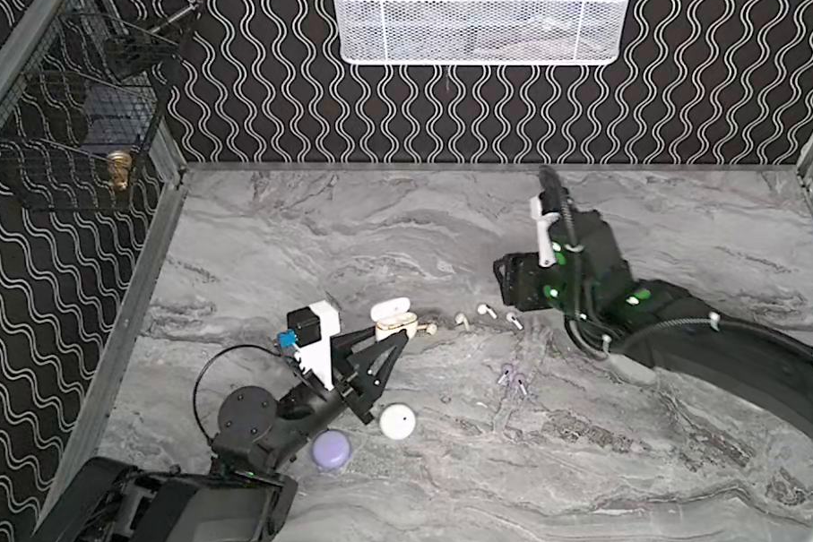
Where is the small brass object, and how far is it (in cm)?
(119, 162), 82.8 cm
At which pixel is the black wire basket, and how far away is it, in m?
(75, 108), 0.948 m
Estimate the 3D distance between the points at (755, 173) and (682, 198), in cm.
15.8
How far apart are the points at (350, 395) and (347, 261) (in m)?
0.413
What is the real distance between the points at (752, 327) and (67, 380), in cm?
89.6
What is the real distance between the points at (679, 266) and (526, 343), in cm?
30.1
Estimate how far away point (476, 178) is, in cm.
122.2
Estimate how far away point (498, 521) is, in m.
0.844
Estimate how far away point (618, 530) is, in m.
0.835
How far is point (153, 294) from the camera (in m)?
1.060
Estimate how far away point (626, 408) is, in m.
0.939
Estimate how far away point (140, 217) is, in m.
1.175
